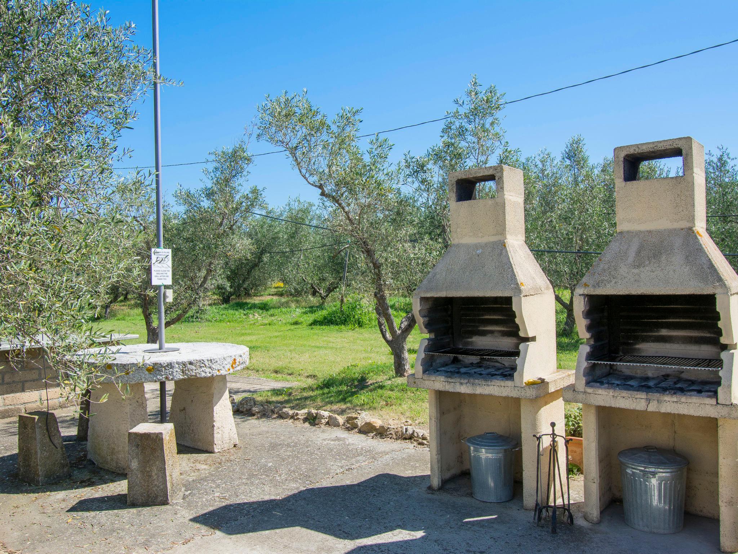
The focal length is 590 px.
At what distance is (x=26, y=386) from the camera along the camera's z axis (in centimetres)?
963

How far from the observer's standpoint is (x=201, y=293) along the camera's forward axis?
519 inches

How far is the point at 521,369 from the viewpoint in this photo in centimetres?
545

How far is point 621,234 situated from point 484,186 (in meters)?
6.60

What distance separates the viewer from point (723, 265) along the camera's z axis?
4777 millimetres

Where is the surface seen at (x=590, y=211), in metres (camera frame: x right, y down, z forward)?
(6.53, -1.94, 17.31)

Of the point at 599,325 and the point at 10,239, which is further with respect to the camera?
the point at 599,325

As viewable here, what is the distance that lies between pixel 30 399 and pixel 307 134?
6501mm

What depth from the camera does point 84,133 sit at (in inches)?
234

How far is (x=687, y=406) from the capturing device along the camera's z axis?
458cm

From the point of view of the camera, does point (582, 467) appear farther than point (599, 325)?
Yes

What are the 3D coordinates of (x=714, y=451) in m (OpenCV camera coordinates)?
(3.07, 1.55, 5.20)

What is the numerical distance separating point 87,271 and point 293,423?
4.89m

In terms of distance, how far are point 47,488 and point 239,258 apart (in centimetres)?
806

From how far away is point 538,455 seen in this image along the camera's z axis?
5.39 meters

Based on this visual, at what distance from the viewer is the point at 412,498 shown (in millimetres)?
5992

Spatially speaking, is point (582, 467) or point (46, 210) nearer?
point (46, 210)

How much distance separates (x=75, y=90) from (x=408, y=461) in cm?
550

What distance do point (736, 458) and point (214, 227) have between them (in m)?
10.8

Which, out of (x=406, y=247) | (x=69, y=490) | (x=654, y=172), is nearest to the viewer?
(x=69, y=490)

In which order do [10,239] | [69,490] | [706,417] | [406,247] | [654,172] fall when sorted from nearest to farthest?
[10,239] < [706,417] < [69,490] < [406,247] < [654,172]

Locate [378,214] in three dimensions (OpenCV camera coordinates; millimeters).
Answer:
(172, -1168, 10945)

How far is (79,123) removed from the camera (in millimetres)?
5984
